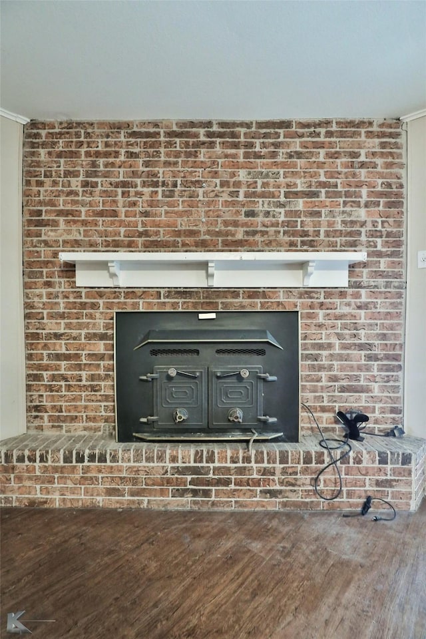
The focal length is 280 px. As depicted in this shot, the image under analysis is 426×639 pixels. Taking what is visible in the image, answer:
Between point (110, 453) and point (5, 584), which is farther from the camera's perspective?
point (110, 453)

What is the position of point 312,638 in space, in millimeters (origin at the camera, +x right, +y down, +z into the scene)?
(350, 1123, 975)

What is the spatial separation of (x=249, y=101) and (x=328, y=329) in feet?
4.87

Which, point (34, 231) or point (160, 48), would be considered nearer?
point (160, 48)

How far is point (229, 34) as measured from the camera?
4.07 feet

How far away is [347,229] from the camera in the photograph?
1835mm

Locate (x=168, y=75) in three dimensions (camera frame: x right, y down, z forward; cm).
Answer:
(-23, -129, 147)

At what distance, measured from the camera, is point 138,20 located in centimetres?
119

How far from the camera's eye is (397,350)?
1.83 metres

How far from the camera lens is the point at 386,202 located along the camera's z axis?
1823 millimetres

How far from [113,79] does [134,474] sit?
2.22m

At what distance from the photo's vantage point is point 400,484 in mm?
1626

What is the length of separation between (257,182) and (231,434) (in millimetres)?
1650

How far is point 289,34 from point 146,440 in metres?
2.24

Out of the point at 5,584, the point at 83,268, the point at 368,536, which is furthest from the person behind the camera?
the point at 83,268

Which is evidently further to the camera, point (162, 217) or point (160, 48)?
point (162, 217)

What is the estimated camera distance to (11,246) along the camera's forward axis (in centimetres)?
179

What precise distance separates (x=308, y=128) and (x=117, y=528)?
8.70ft

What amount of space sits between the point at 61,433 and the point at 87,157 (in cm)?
184

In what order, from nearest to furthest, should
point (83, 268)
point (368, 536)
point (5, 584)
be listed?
point (5, 584)
point (368, 536)
point (83, 268)

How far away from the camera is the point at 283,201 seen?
1.83 m

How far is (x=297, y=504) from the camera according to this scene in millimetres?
1629

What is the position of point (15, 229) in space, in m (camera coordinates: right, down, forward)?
(-1.29, -0.59, 1.81)
